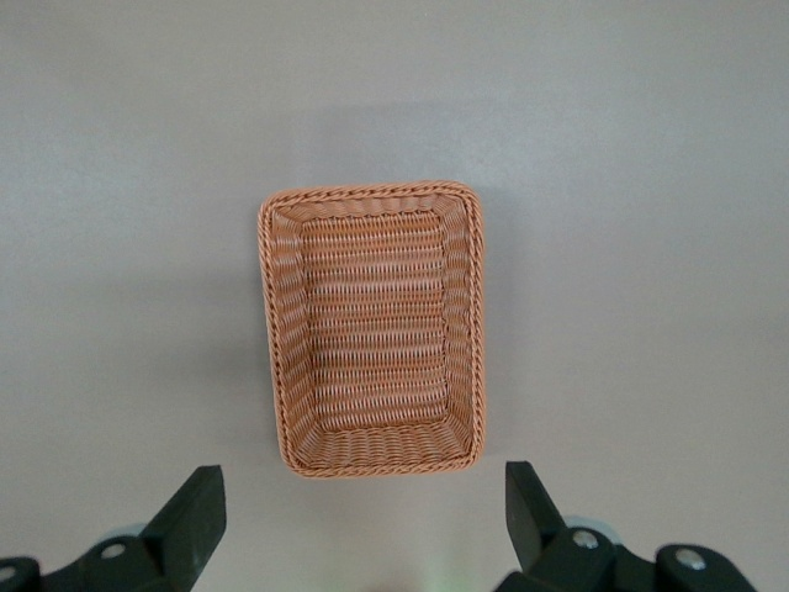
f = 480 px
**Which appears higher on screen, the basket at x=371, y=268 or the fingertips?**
the basket at x=371, y=268

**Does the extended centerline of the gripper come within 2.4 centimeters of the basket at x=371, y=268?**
no

